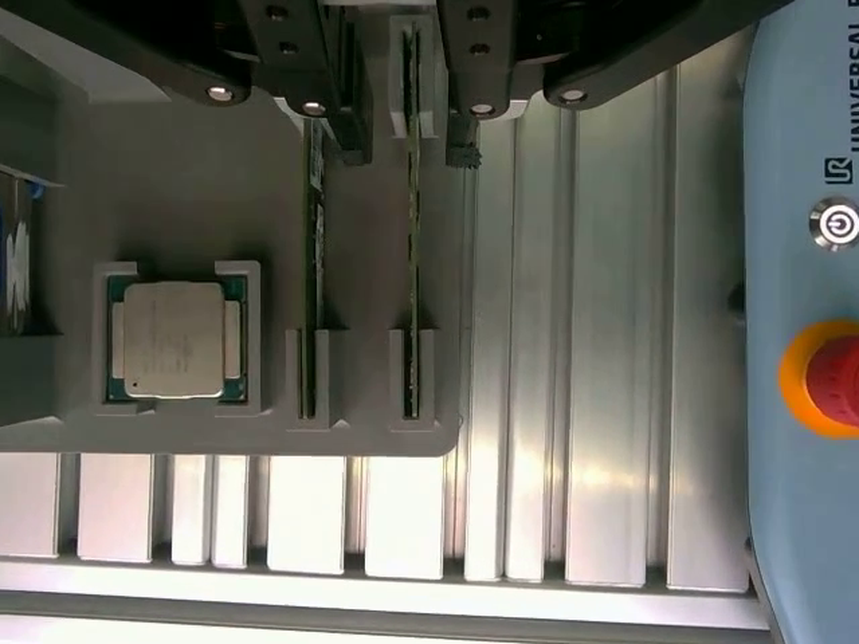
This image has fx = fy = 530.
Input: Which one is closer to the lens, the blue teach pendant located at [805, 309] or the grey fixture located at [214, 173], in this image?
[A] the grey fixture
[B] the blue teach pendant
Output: B
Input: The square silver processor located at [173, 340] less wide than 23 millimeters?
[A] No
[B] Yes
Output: A
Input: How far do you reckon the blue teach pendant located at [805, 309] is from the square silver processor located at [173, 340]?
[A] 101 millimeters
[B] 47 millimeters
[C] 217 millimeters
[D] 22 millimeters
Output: C
